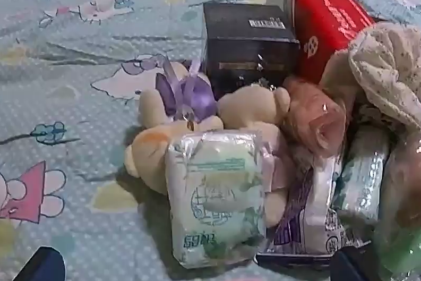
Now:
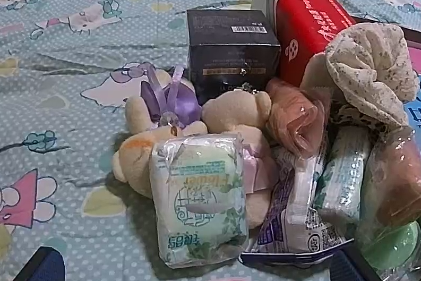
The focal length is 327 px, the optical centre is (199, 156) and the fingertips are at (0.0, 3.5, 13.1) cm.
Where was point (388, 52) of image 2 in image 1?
[409, 53]
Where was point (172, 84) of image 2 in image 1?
[189, 78]
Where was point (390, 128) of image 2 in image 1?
[410, 130]
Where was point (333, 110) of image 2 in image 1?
[354, 110]
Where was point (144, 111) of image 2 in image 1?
[159, 104]
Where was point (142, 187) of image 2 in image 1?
[156, 183]
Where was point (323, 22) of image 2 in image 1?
[343, 20]
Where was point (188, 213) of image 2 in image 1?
[205, 211]
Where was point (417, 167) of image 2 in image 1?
out of view
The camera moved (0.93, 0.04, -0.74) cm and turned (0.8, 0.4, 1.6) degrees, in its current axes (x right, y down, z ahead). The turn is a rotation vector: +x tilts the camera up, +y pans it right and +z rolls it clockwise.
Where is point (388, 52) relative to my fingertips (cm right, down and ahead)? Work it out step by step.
In image 1: (409, 53)
Lens distortion: too large to triangulate
Estimated depth ≈ 19.0 cm
Right of the camera ≈ 13.1 cm
Down from the camera ≈ -7.2 cm
Offset = (right, down, depth) − fingertips = (13.1, -7.2, 19.0) − (0.0, 3.5, 13.1) = (13.1, -10.7, 5.9) cm
Between the fingers? no
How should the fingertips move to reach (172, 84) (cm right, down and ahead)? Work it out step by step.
In image 1: (189, 78)
Lens distortion: small
Without the rotation = (189, 78) rotated by (-0.8, -0.4, -1.6) degrees = (185, 83)
Shift in x = 185 − 172 = 13 px
Pixels from centre = 185 − 199 = -14 px
Depth = (focal length × move right − pixels from centre × move ahead) ÷ shift = (327 × 0.93 − (-14) × (-0.74)) ÷ 13 = (304.11 − 10.36) ÷ 13 = 293.75 ÷ 13 = 22.6 cm
Right of the camera = (x − centre x) × depth ÷ focal length = (172 − 199) × 22.6 ÷ 327 = -1.9 cm
Down from the camera = (y − centre y) × depth ÷ focal length = (84 − 156) × 22.6 ÷ 327 = -5.0 cm
Offset = (right, down, depth) − fingertips = (-1.9, -5.0, 22.6) − (0.0, 3.5, 13.1) = (-1.9, -8.5, 9.5) cm
Between the fingers? no
